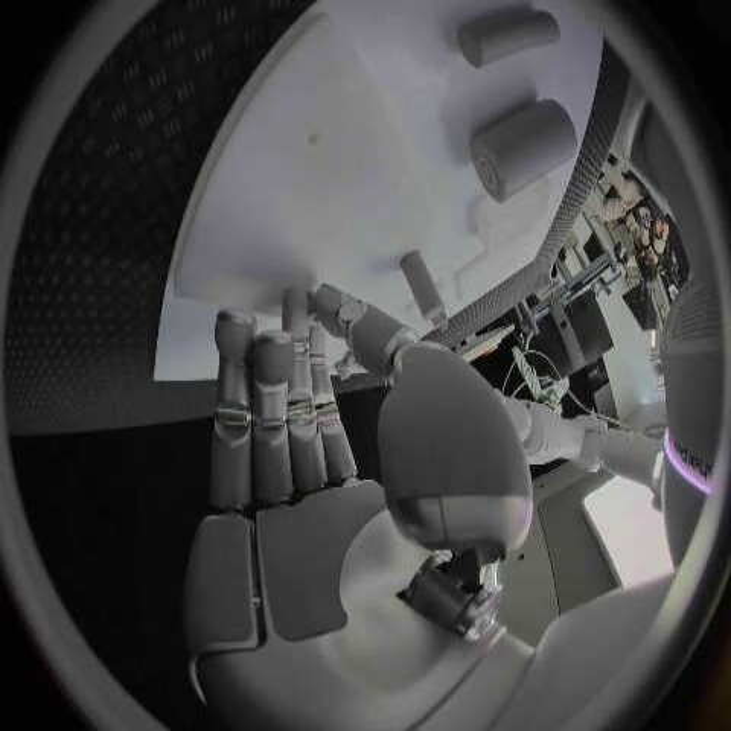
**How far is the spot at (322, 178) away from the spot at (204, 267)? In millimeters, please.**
Roughly 65 millimeters.

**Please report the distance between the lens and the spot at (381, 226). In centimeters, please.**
I'd say 11.4 centimeters.

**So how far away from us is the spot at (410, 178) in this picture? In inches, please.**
3.6 inches.

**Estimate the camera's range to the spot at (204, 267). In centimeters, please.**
That's 7.8 centimeters.

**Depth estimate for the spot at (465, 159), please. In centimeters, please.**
8.8 centimeters, roughly.

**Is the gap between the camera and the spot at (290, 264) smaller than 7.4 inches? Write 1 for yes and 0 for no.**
1

